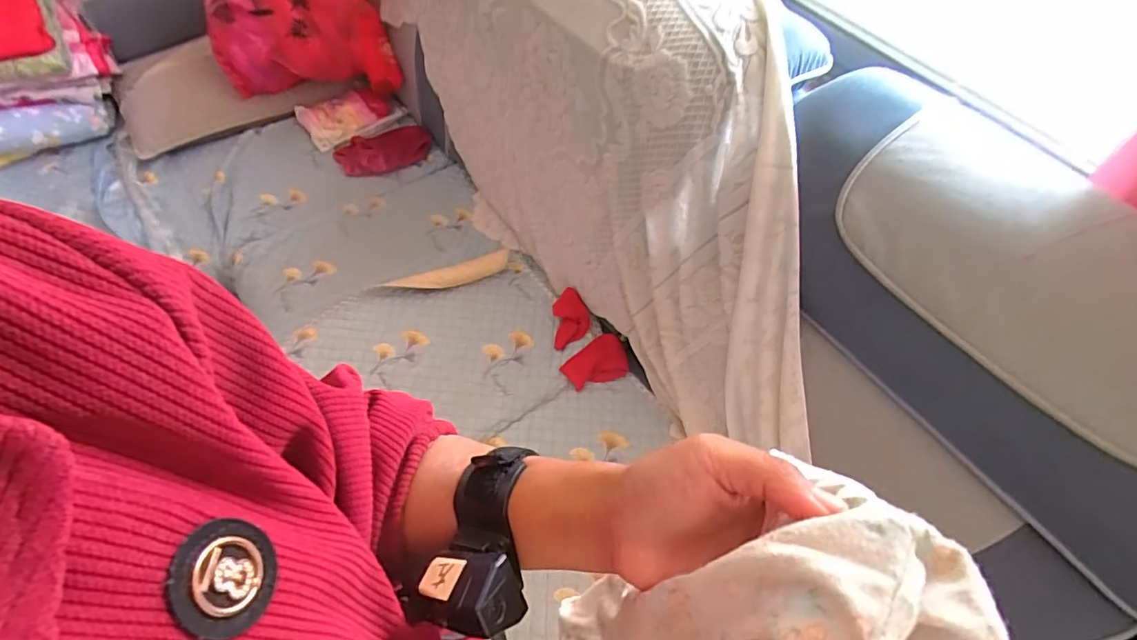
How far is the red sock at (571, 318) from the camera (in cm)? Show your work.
Endpoints: (566, 287), (568, 344)
Physical size ≈ 11.9 cm
Size in the image = √((568 − 566)² + (344 − 287)²) = 57 px
Focal length ≈ 520 px
Depth = focal length × physical size ÷ size in the image = 520 × 11.9 ÷ 57 = 108.6 cm
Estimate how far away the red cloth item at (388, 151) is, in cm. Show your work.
Endpoints: (336, 163), (432, 141)
Physical size ≈ 24.9 cm
Size in the image = √((432 − 336)² + (163 − 141)²) = 98 px
Depth = focal length × physical size ÷ size in the image = 520 × 24.9 ÷ 98 = 132.1 cm
